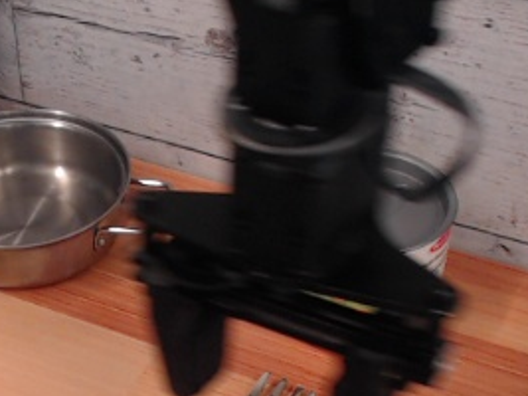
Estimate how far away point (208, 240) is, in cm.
34.7
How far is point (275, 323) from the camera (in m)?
0.360
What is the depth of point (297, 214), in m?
0.322
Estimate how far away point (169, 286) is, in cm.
36.0
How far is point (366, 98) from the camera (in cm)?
31.3
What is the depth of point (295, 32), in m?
0.287
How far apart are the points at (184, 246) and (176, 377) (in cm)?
4.6
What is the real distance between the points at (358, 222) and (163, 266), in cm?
5.9
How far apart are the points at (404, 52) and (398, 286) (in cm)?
6.4
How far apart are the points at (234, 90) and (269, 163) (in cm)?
2.3
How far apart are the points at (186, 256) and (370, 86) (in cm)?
8.6
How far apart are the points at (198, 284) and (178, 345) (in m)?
0.021
